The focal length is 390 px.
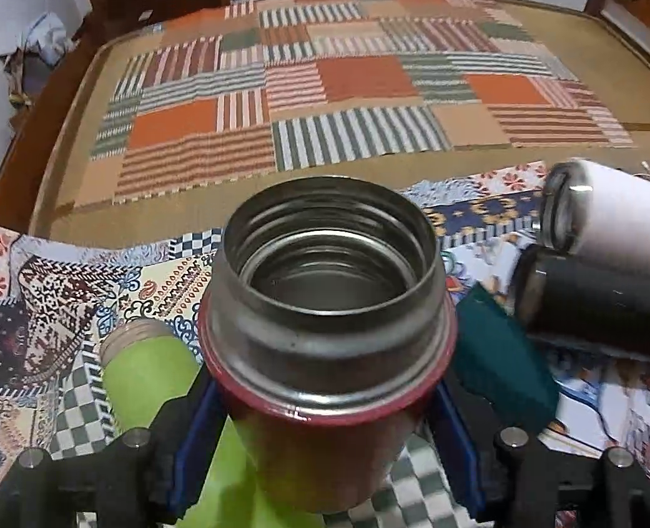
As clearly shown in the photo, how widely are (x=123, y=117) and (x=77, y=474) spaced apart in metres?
0.81

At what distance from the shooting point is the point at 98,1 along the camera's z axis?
1747 millimetres

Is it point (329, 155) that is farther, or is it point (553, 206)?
point (329, 155)

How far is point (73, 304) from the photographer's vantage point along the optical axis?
365 mm

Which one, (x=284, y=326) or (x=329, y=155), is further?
(x=329, y=155)

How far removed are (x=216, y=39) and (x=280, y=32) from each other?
17.0 cm

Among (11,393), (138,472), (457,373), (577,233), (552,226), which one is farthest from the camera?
(11,393)

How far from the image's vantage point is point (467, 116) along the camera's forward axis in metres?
0.65

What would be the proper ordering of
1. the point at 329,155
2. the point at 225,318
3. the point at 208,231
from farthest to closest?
the point at 329,155 → the point at 208,231 → the point at 225,318

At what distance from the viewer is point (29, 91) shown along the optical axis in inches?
45.14

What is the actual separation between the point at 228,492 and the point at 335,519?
0.08 meters

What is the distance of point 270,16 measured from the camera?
0.90m

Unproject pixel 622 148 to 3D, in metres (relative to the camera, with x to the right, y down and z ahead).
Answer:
(0.651, -0.253, 0.626)

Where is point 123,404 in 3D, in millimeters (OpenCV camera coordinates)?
(-108, 75, 175)

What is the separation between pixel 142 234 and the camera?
53.1cm

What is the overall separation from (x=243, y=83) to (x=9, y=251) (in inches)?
21.57

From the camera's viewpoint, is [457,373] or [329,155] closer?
[457,373]

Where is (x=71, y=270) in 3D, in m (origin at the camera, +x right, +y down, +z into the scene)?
(-0.349, 0.009, 0.446)

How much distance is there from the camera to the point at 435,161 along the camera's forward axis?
589 mm

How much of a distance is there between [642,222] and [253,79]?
2.416 feet

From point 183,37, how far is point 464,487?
1129mm

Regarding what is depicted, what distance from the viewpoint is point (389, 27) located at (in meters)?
0.85

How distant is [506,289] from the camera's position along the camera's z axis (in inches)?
10.42
